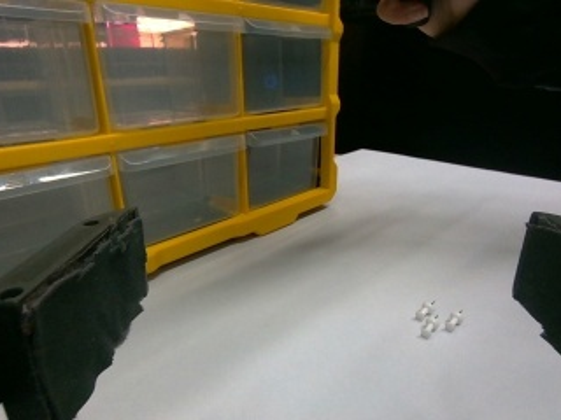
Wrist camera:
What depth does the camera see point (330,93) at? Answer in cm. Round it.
42 centimetres
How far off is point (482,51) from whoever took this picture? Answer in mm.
301 millimetres
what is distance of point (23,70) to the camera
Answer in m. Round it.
0.23 metres
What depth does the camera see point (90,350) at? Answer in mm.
66 millimetres
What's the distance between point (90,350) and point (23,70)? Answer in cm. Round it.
23 centimetres
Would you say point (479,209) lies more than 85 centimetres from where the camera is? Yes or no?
No
